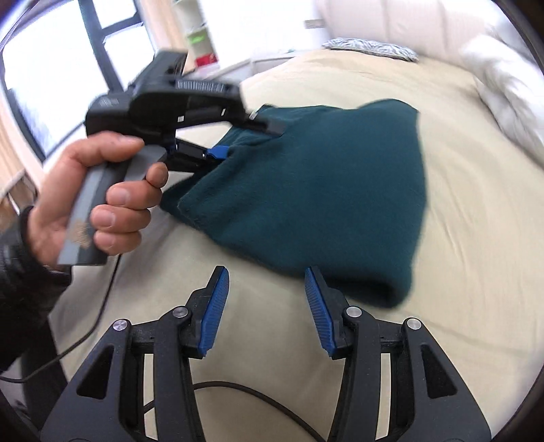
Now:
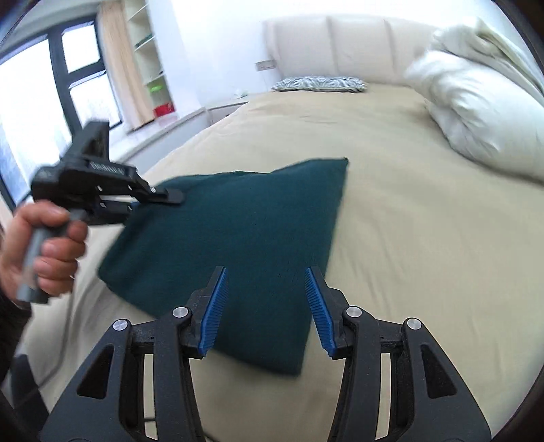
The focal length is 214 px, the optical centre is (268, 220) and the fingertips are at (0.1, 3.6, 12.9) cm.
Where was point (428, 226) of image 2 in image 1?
[487, 189]
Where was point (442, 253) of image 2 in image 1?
[500, 216]
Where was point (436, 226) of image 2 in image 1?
[494, 190]
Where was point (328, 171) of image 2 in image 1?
[408, 116]
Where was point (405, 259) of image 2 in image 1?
[472, 213]
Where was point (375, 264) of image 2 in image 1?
[448, 211]
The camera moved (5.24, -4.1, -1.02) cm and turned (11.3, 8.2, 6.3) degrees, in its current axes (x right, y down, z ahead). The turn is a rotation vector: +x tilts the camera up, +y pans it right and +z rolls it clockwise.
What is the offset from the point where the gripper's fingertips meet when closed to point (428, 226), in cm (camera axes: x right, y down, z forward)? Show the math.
Same point in image 1: (487, 189)
Lens distortion: too large to triangulate
Depth by eye ≈ 22.2 cm
Right of the camera ≈ 21.0 cm
Down from the camera ≈ 0.7 cm
Offset = (right, down, depth) - fingertips = (21.0, 0.7, 22.2) - (0.1, 3.6, 12.9) = (20.9, -2.9, 9.3) cm
Is that point where the fingertips would close? no
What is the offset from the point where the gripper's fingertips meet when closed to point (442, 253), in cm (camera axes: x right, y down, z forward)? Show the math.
Same point in image 1: (500, 216)
Lens distortion: too large to triangulate
Depth by eye ≈ 18.8 cm
Right of the camera ≈ 20.8 cm
Down from the camera ≈ 3.8 cm
Offset = (right, down, depth) - fingertips = (20.8, 3.8, 18.8) - (0.1, 3.6, 12.9) = (20.7, 0.2, 5.9) cm
Is that point where the fingertips would close? no
